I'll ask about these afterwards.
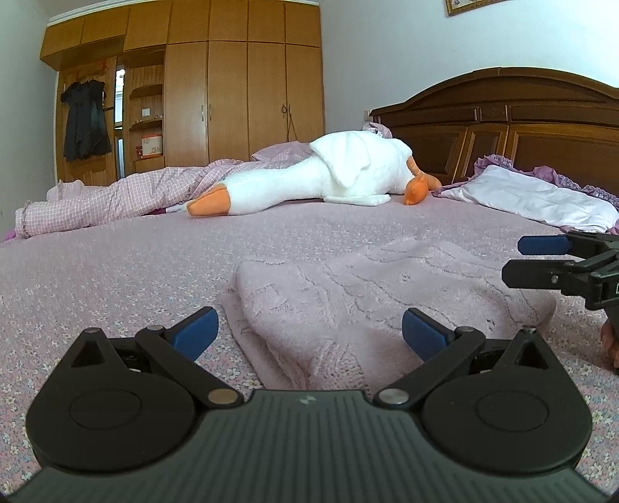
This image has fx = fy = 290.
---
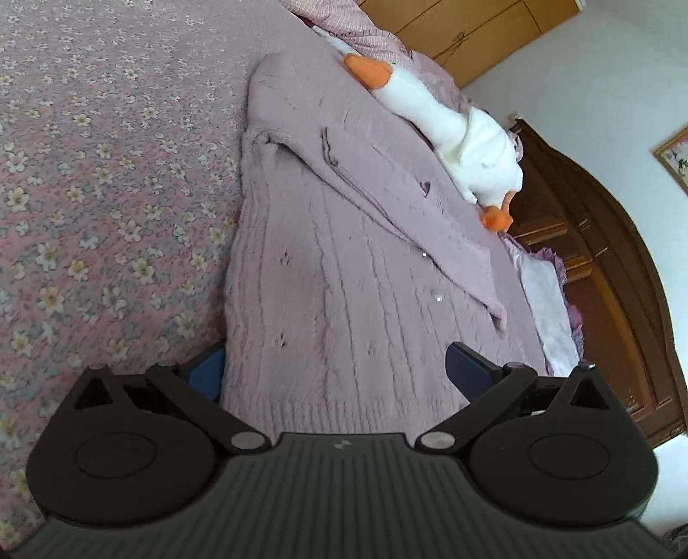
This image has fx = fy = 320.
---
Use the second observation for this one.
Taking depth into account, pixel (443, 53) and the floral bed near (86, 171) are 307.7 cm apart.
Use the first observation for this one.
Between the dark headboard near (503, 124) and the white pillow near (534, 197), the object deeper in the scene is the dark headboard.
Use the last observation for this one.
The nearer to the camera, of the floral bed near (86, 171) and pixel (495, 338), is the floral bed near (86, 171).
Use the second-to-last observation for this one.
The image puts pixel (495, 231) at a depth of 52.6 cm.
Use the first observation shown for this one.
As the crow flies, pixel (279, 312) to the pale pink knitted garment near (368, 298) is 6.4 cm.
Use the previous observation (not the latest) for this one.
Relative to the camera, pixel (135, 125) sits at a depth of 254.0 cm.
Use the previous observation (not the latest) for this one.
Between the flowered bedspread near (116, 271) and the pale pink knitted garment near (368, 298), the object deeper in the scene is the flowered bedspread.
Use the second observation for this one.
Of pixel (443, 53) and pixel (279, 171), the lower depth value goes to pixel (279, 171).
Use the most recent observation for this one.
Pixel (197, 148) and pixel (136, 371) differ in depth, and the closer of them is pixel (136, 371).
